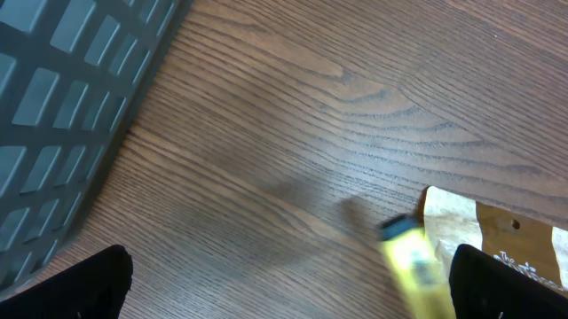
The spot at pixel (534, 20): less than 40 cm from camera? (Y/N) -> Y.
What is the direct line distance between the spot at pixel (263, 194) and the spot at pixel (534, 20)? In centimeters, please. Use a full sentence. -> Between the spot at pixel (263, 194) and the spot at pixel (534, 20), the distance is 27.2 cm.
With the spot at pixel (126, 88) as zero, what's the depth of the spot at pixel (366, 304)? In centimeters, please. Use a full sentence. -> From the camera, the spot at pixel (366, 304) is more distant than the spot at pixel (126, 88) by 4.2 cm.
Is the spot at pixel (105, 25) farther from the camera than the spot at pixel (391, 167)? (Y/N) -> N.
depth from camera for the spot at pixel (263, 194)
In centimeters, please. Use a full sentence. -> The depth at the spot at pixel (263, 194) is 24.0 cm.
How far are the spot at pixel (366, 304) and the spot at pixel (391, 167) from each other? In centimeters, please. Use a full sentence. -> The direct distance between the spot at pixel (366, 304) and the spot at pixel (391, 167) works out to 11.8 cm.
what is distance of the spot at pixel (266, 14) to the camera
In centimeters, please. Use a full sentence. -> Seen from the camera, the spot at pixel (266, 14) lies at a depth of 24.1 cm.
